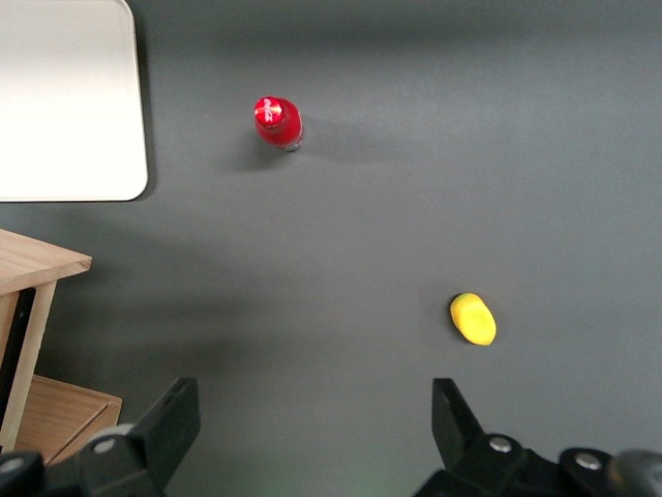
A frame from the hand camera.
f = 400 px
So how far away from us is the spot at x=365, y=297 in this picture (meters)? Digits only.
0.608
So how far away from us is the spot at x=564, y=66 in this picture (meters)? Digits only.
0.562
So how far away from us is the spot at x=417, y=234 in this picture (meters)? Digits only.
0.594
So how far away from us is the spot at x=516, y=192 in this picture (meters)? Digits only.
0.589
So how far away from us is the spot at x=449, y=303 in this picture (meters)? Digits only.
0.616
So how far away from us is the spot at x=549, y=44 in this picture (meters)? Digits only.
0.556
